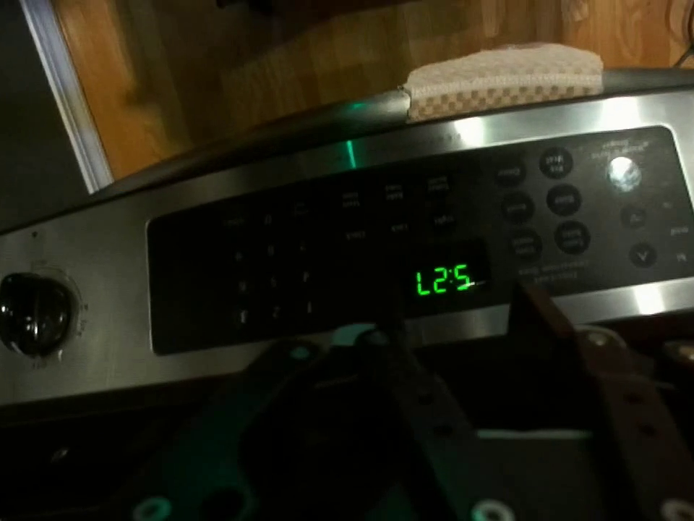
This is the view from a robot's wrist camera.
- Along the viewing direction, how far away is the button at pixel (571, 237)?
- Approx. 28.8 centimeters.
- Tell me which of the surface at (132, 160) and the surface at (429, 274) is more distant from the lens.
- The surface at (132, 160).
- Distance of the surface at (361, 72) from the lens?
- Approx. 112.7 centimeters.
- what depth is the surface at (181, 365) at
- Approx. 31.1 centimeters.
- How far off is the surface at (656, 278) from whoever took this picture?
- Approx. 27.7 centimeters.
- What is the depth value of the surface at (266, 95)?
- Approx. 116.3 centimeters.
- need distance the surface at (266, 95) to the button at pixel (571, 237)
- Approx. 98.8 centimeters.
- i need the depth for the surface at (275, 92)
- Approx. 115.9 centimeters.
